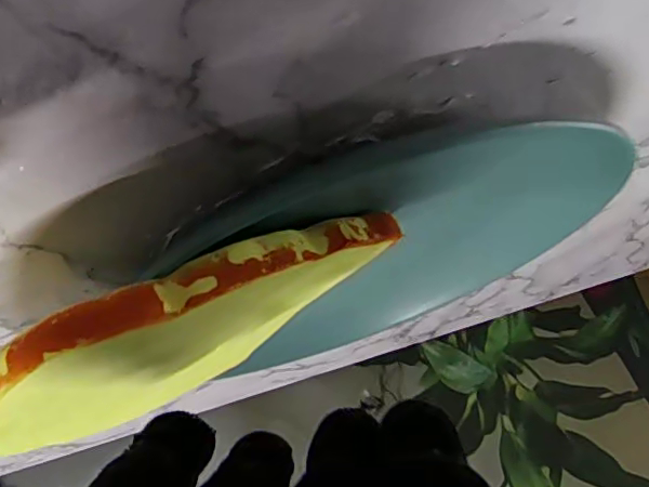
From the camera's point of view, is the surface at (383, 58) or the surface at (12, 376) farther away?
surface at (383, 58)
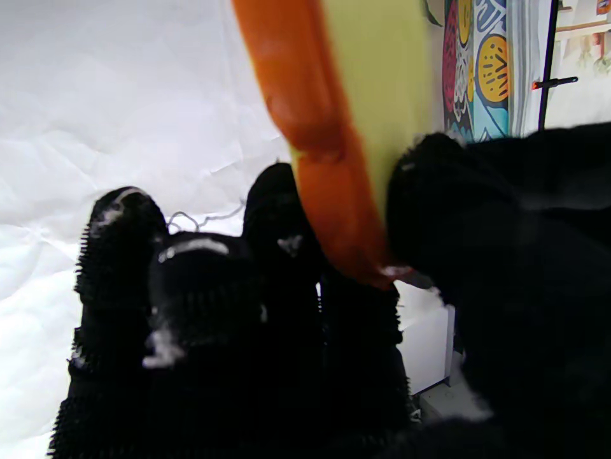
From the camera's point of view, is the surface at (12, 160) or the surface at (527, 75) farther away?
surface at (527, 75)
